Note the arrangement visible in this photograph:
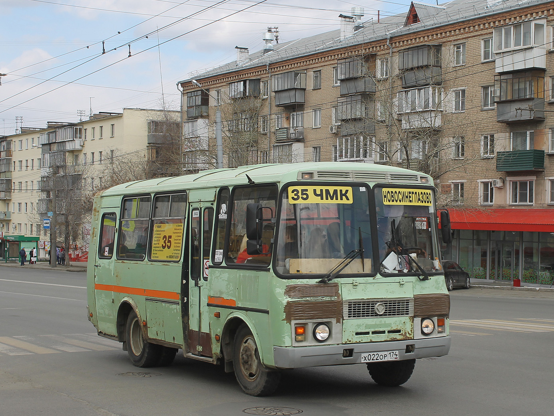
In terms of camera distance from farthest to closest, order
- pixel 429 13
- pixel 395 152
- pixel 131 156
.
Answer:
1. pixel 131 156
2. pixel 429 13
3. pixel 395 152

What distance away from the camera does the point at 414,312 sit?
7.86 meters

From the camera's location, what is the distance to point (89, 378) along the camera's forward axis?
31.0 feet

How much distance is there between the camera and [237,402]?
7.71 meters

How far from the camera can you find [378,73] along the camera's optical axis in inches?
1799

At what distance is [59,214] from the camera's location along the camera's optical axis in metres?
59.6

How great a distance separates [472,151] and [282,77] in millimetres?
17754

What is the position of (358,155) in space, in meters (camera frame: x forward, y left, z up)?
(46.32, -5.24, 3.39)

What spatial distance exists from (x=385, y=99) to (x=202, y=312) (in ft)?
91.0

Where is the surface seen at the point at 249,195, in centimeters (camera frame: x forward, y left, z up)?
(828, 32, 14)

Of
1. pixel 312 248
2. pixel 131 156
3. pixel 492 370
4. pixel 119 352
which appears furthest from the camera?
pixel 131 156

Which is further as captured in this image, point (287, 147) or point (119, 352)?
point (287, 147)

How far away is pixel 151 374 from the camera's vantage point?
32.3ft

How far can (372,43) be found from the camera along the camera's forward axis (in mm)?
46347

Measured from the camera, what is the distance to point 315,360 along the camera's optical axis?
7.34 m

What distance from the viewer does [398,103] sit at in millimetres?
38285

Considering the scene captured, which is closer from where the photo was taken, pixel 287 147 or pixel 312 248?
pixel 312 248

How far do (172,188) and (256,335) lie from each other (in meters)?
2.91

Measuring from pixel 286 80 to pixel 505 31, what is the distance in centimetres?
1760

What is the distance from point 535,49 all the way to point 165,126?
45.0 metres

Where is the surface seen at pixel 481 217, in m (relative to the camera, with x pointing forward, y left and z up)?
(38.60, -10.98, -0.48)

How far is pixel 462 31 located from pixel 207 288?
3611cm
